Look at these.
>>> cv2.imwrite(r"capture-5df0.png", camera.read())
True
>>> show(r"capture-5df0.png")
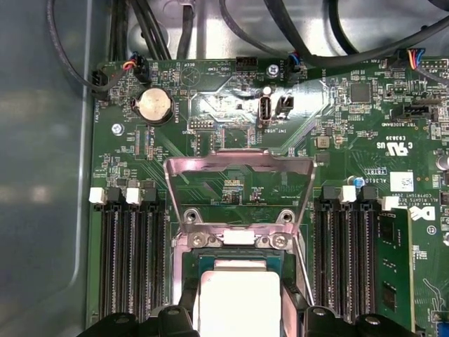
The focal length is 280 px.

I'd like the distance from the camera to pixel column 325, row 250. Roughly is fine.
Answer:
0.16m
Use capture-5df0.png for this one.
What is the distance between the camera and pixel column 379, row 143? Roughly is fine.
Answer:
0.16m
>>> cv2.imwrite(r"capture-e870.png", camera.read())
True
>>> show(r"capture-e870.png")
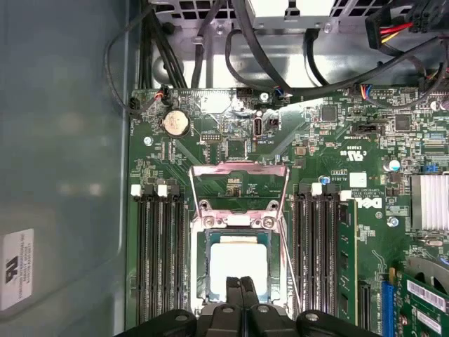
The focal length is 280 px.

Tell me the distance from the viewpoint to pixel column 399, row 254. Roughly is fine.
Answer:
0.21m
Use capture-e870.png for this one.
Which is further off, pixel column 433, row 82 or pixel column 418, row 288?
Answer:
pixel column 433, row 82
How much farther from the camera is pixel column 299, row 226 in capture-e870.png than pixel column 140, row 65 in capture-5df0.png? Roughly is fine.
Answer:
0.06m
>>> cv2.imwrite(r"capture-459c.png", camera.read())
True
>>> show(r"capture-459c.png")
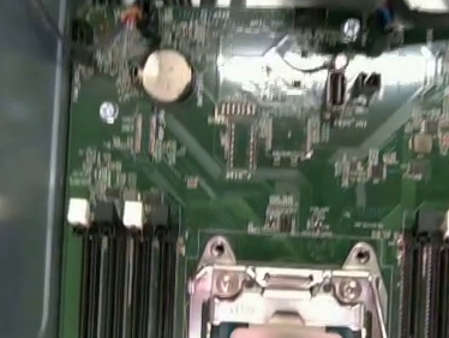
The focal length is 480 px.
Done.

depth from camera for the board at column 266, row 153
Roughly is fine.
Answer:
0.19m
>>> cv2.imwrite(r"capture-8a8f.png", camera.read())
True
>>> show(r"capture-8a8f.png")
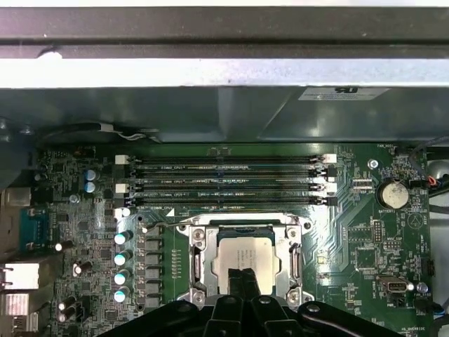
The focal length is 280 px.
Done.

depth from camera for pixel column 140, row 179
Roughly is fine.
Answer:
0.21m
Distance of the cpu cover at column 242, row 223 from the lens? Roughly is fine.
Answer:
0.21m
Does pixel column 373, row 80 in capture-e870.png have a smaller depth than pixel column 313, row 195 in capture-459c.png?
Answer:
no
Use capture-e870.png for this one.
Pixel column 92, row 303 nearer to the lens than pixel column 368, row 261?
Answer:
yes
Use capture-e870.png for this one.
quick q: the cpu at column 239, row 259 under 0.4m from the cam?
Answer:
yes
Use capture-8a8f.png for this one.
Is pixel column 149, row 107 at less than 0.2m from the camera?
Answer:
yes
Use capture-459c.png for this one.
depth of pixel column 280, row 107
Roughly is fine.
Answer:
0.19m
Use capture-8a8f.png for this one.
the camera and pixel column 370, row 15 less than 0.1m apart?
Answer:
yes
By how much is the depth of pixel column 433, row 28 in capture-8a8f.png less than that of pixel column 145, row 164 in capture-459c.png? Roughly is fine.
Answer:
0.13m
